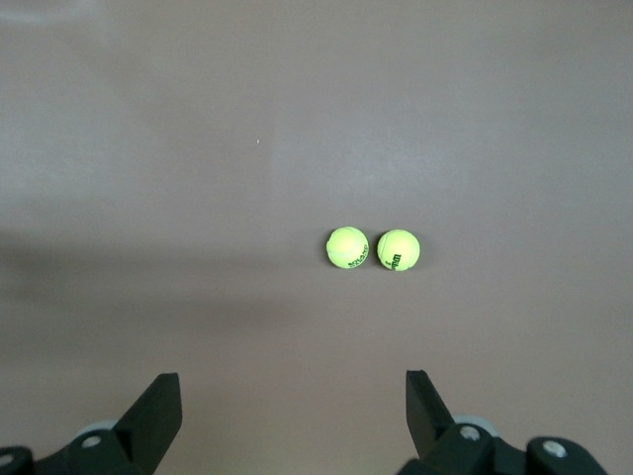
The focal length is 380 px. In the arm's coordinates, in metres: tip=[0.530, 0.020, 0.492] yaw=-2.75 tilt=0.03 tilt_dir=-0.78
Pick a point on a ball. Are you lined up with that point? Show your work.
Ball: pixel (348, 246)
Where the gripper would land: (313, 249)
Gap right in the picture ≈ 0.054 m
Gap up in the picture ≈ 0.011 m
Picture right, in the arm's axes = (cos(yaw), sin(yaw)) = (cos(-2.75), sin(-2.75)) = (-0.924, -0.382)
Picture up, in the arm's axes = (-sin(yaw), cos(yaw)) = (0.382, -0.924)
Move = gap right × picture right + gap up × picture up = 0.054 × (-0.924, -0.382) + 0.011 × (0.382, -0.924) = (-0.046, -0.031) m
New position = tip + move = (0.530, 0.020) + (-0.046, -0.031) = (0.484, -0.011) m
Distance to move = √((-0.046)² + (-0.031)²) = 0.055 m
Lined up (within 0.02 m)? 0.055 ≥ 0.02, so no
